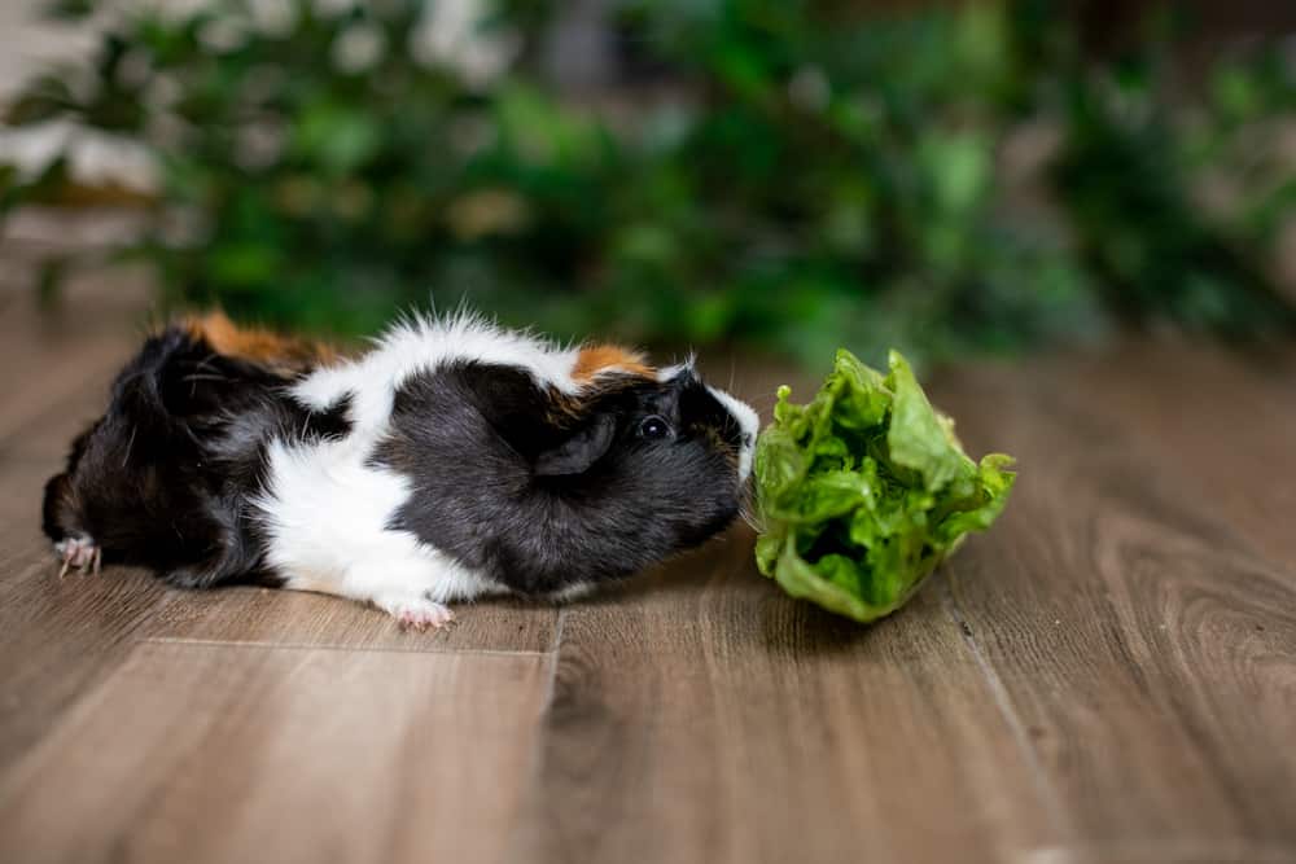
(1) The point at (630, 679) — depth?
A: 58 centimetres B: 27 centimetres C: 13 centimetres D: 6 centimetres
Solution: A
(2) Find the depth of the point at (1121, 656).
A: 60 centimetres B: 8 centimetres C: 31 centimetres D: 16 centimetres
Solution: A
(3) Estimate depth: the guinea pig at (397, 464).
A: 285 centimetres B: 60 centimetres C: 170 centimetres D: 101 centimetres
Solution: B
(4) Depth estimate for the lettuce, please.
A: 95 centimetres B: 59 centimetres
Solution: B
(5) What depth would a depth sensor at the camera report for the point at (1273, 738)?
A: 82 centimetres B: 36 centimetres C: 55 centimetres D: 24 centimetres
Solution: C
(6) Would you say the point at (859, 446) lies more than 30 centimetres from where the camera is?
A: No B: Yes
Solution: B
